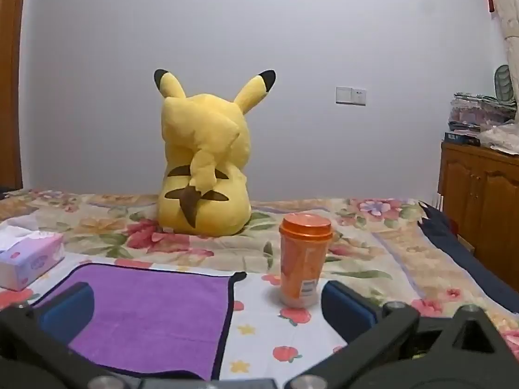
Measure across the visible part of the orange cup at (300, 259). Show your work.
Actual size ≈ 6.6 cm
Edge pixels: (281, 260), (325, 259)
Size in the image = √((325 - 281)² + (260 - 259)²) = 44 px
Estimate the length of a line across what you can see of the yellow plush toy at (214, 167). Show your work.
Actual size ≈ 35.6 cm
Edge pixels: (214, 96), (214, 235)
Size in the image = 235 - 96 = 139 px
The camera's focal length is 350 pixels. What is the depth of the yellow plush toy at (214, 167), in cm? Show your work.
Depth = focal length × actual size / size in the image = 350 × 35.6 / 139 = 89.6 cm
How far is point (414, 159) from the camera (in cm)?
170.1
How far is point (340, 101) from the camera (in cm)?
169.6
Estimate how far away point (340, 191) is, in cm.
181.3
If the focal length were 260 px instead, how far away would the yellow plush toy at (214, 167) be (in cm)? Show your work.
Depth = focal length × actual size / size in the image = 260 × 35.6 / 139 = 66.6 cm
